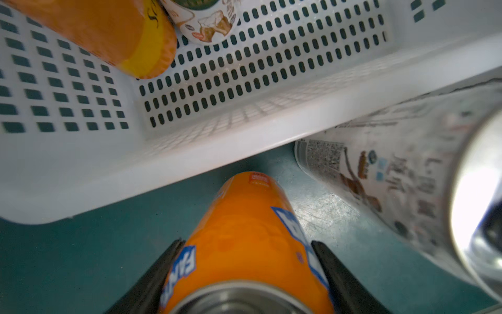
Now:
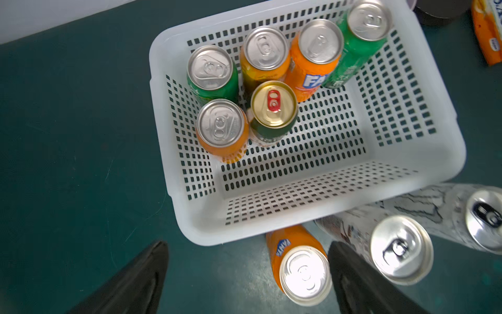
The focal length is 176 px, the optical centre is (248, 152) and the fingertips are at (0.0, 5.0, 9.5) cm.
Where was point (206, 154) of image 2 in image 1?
[101, 64]
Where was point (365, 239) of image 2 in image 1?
[421, 179]
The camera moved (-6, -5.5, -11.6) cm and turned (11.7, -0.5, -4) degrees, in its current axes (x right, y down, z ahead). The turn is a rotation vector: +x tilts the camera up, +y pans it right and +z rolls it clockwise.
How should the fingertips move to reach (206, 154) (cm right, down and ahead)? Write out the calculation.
Same point in image 1: (101, 64)
Lens distortion: small
With the camera's turn undone = (101, 64) rotated by (-11.7, 0.5, 4) degrees = (120, 97)
Parallax in x = 120 - 206 = -86 px
Pixels from centre = 120 - 248 = -128 px
Depth = (focal length × move right - pixels from centre × move ahead) / parallax = (176 × (-6) - (-128) × (-11.6)) / (-86) = (-1056 - 1484.8) / (-86) = -2540.8 / (-86) = 29.5 cm
Right of the camera ≈ -6.9 cm
Down from the camera ≈ 0.4 cm
Offset = (right, down, depth) - fingertips = (-6.9, 0.4, 29.5) - (0.0, 5.0, 9.5) = (-6.9, -4.6, 20.0) cm
Is that point where the fingertips would close? no
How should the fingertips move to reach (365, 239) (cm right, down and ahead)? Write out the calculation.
Same point in image 1: (421, 179)
Lens distortion: small
With the camera's turn undone = (421, 179) rotated by (-11.7, 0.5, 4) degrees = (431, 231)
Parallax in x = 431 - 365 = 66 px
Pixels from centre = 431 - 248 = 183 px
Depth = (focal length × move right - pixels from centre × move ahead) / parallax = (176 × (-6) - 183 × (-11.6)) / 66 = (-1056 - (-2122.8)) / 66 = 1066.8 / 66 = 16.2 cm
Right of the camera ≈ 10.8 cm
Down from the camera ≈ 7.5 cm
Offset = (right, down, depth) - fingertips = (10.8, 7.5, 16.2) - (0.0, 5.0, 9.5) = (10.8, 2.5, 6.7) cm
Is that point where the fingertips would close? no
